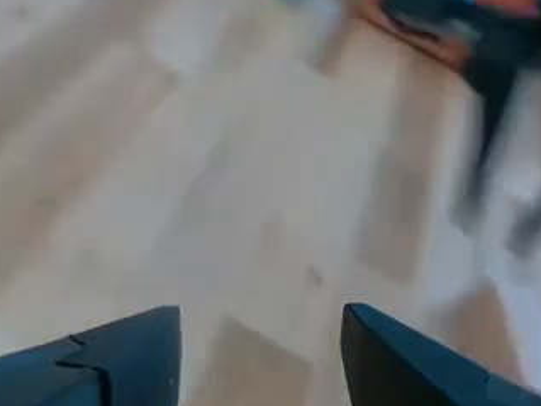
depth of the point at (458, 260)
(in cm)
About 35.8 centimeters.
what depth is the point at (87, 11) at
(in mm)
About 356 millimeters.
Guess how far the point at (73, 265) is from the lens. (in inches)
About 9.3 inches.
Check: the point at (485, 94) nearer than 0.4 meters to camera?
Yes.
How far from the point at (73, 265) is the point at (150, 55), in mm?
About 171 millimeters.
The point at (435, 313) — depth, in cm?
About 31.9 centimeters.
